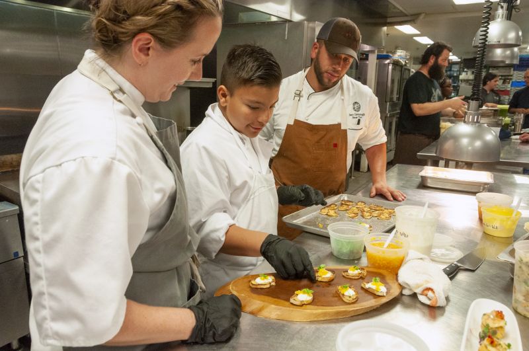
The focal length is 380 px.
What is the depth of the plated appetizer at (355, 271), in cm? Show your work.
Endpoints: (342, 272), (366, 274)
Actual size ≈ 7.5 cm
Apparent size = √((366 − 342)² + (274 − 272)²) = 24 px
Distance = focal length × actual size / apparent size = 380 × 7.5 / 24 = 118.8 cm
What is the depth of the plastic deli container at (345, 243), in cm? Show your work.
Endpoints: (328, 232), (369, 232)
Actual size ≈ 15.2 cm
Apparent size = 369 − 328 = 41 px
Distance = focal length × actual size / apparent size = 380 × 15.2 / 41 = 140.9 cm
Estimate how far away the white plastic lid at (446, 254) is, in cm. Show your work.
Endpoints: (429, 255), (463, 254)
Actual size ≈ 12.7 cm
Apparent size = √((463 − 429)² + (255 − 254)²) = 34 px
Distance = focal length × actual size / apparent size = 380 × 12.7 / 34 = 141.9 cm
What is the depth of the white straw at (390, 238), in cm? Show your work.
Endpoints: (396, 228), (384, 248)
Actual size ≈ 7.6 cm
Apparent size = √((396 − 384)² + (248 − 228)²) = 23 px
Distance = focal length × actual size / apparent size = 380 × 7.6 / 23 = 125.6 cm
